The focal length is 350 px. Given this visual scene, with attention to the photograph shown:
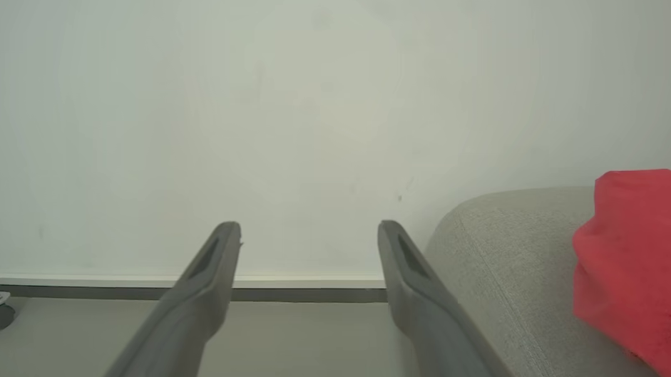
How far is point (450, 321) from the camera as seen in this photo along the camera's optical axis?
0.223ft

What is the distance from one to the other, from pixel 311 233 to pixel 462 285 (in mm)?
336

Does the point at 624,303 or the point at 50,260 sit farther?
the point at 50,260

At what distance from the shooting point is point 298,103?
55.8 cm

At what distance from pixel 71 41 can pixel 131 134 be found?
6.31 inches

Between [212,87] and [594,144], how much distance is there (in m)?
0.618

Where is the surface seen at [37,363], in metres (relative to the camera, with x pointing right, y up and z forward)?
(-0.580, -0.337, 0.594)

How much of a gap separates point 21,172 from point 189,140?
0.363 m

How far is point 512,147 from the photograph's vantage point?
1.877ft

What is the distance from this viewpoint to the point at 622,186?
0.250m

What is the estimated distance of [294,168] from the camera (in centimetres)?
60.1

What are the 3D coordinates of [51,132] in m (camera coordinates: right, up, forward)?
(-0.507, 0.101, 0.592)

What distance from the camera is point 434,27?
0.507 meters

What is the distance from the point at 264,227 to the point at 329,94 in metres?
0.273

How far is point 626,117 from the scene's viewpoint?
0.544 metres

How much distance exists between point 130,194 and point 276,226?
0.933ft

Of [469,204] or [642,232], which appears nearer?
[642,232]

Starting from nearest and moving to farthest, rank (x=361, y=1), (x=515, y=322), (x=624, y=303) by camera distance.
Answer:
1. (x=624, y=303)
2. (x=515, y=322)
3. (x=361, y=1)

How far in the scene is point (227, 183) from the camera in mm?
617

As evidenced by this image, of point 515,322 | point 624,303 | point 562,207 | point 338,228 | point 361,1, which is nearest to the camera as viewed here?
point 624,303

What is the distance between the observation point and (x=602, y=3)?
19.04 inches

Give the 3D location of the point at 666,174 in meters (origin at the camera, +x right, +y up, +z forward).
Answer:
(0.231, 0.010, 0.239)

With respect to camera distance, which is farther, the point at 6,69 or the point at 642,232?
the point at 6,69
